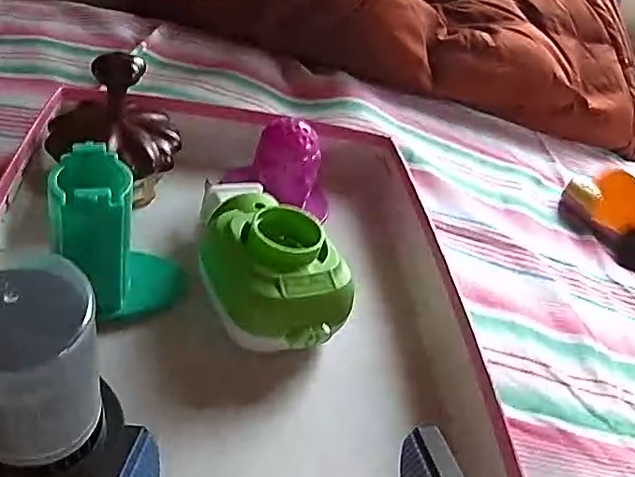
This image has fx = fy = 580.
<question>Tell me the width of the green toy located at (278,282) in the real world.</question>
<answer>About 48 mm.</answer>
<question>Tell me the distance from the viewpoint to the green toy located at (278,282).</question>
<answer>About 199 mm.</answer>
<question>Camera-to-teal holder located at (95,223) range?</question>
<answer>About 179 mm.</answer>
